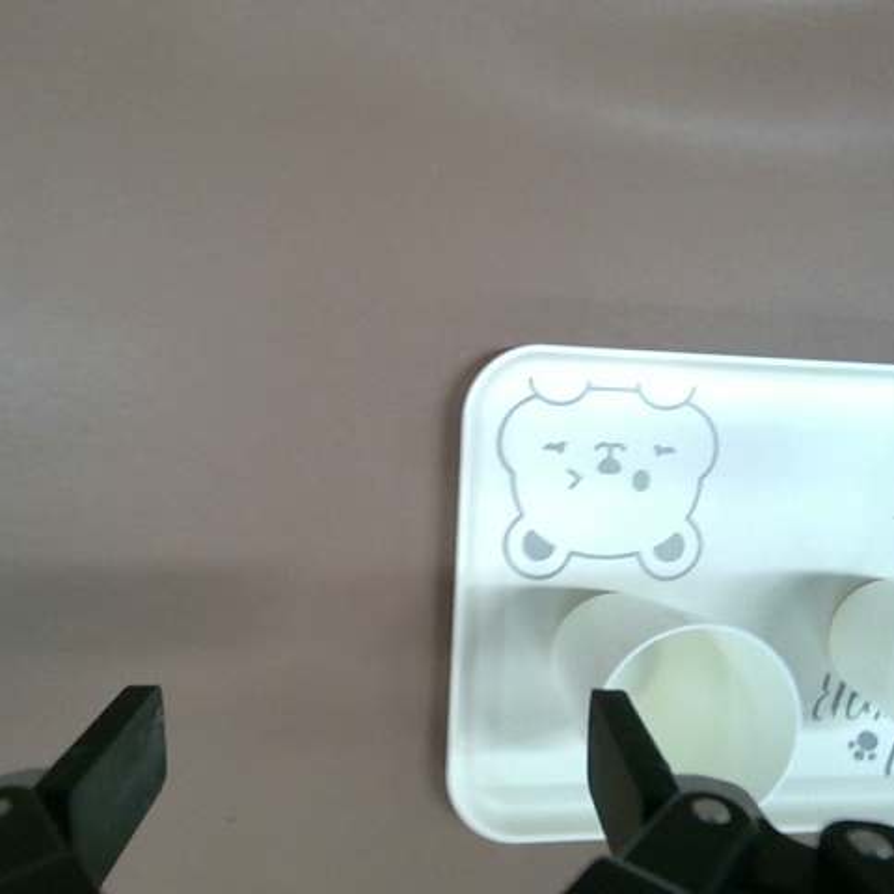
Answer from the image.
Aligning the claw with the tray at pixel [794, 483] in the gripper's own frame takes 18.5 cm right and 3.4 cm up.
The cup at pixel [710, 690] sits 21.4 cm from the gripper's fingertips.
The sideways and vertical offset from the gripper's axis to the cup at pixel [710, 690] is 13.9 cm right and 5.6 cm down.
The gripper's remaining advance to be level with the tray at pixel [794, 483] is 17.6 cm.
